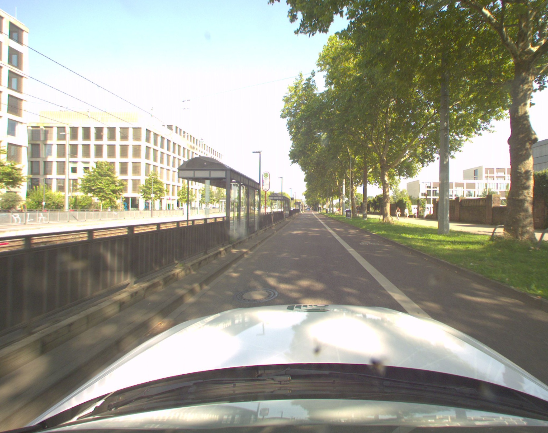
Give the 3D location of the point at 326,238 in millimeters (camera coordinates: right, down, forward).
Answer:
(2689, 1081, 12710)

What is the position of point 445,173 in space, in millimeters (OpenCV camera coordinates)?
(8954, -2193, 12258)

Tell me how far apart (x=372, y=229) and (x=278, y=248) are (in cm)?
780

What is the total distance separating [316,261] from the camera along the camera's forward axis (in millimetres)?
7146

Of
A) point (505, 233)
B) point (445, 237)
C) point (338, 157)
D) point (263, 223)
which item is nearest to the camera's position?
point (505, 233)

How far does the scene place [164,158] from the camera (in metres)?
67.0

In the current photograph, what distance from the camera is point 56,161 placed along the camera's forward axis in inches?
2408

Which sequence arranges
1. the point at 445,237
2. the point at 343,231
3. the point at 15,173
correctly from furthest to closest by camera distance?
the point at 15,173
the point at 343,231
the point at 445,237

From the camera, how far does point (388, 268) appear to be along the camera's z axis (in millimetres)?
6114

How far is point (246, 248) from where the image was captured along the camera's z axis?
9370mm

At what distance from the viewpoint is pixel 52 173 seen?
6125 centimetres

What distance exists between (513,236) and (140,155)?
63.9 m

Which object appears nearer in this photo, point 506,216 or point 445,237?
point 506,216

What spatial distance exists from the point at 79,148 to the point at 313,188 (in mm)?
52880

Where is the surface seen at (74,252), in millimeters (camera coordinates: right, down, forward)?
(-4890, 876, 7080)

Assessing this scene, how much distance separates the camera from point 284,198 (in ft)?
96.8

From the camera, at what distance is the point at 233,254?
826 centimetres

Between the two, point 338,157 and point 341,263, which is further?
point 338,157

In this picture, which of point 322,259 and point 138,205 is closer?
point 322,259

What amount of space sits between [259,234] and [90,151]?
203ft

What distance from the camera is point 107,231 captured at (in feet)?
57.4

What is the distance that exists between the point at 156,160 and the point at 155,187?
55.0ft

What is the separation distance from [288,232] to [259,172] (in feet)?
14.0
